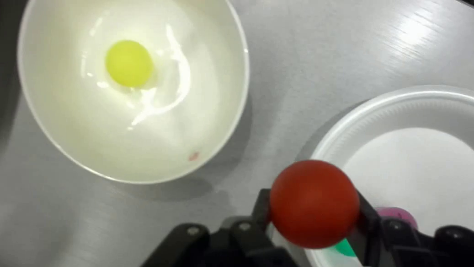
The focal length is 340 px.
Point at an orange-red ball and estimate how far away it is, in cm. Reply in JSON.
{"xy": [314, 204], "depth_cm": 14.0}
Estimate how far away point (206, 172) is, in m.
0.338
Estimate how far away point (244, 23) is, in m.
0.311
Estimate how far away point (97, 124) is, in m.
0.308
